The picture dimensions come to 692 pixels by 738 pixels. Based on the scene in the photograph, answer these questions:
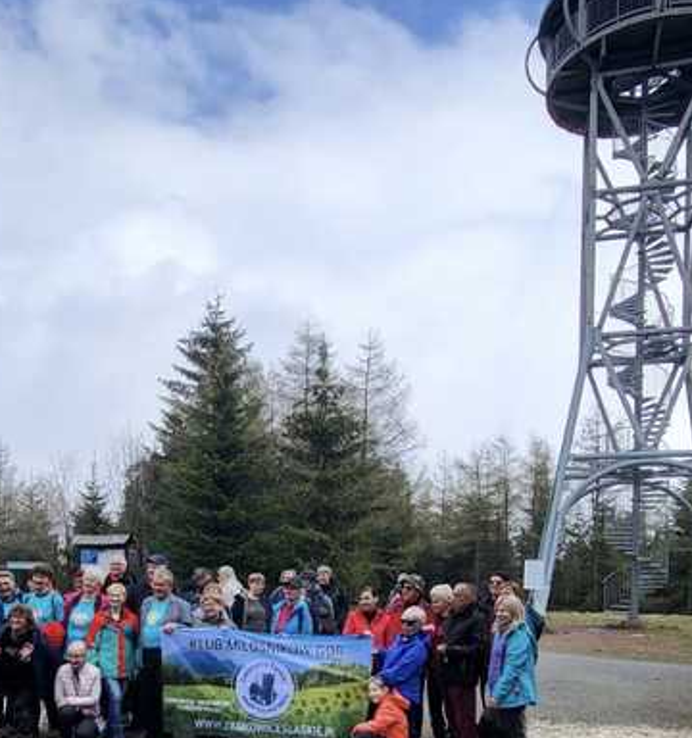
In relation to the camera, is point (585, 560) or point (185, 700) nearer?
point (185, 700)

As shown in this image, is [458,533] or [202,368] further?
[458,533]

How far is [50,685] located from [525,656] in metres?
4.40

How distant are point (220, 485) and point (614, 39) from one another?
19119mm

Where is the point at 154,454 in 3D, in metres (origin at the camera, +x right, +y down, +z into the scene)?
(-7.87, 3.43, 36.09)

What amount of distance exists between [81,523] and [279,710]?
33714 millimetres

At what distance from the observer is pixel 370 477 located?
30.3 meters

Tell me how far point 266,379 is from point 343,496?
10.2 metres

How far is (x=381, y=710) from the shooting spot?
7.57 metres

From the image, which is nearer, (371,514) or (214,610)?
(214,610)

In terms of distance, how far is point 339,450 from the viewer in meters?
29.8

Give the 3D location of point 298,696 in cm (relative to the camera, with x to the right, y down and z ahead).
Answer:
(-43, 295, 825)

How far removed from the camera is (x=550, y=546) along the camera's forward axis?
1008 inches

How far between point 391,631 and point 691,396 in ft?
64.9

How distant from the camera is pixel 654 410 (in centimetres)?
2687

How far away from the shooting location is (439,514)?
1815 inches

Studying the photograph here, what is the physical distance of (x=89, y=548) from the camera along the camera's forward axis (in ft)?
65.1

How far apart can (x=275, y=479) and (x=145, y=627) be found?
21.6m

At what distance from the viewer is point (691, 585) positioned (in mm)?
45041

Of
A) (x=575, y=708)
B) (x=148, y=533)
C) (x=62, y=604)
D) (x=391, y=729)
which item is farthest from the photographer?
(x=148, y=533)

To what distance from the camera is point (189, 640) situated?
849 cm

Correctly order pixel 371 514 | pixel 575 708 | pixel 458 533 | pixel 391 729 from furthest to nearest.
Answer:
pixel 458 533, pixel 371 514, pixel 575 708, pixel 391 729

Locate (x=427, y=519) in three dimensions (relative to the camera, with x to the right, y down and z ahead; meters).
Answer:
(3.96, 7.18, 42.96)
